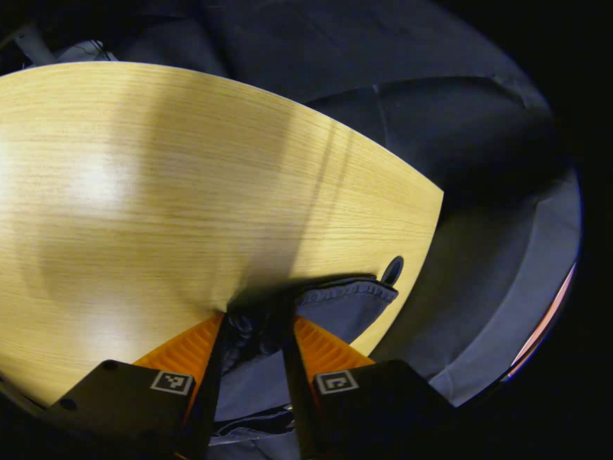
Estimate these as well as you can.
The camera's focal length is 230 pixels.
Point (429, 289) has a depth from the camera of 34.1 cm.
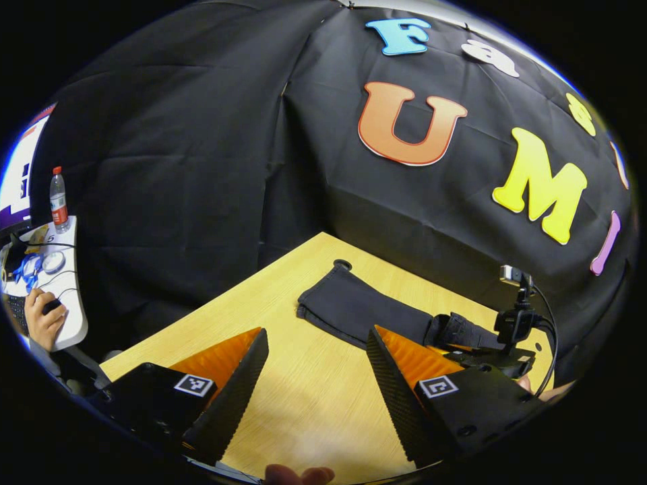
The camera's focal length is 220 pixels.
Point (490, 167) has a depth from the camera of 43.1 cm.
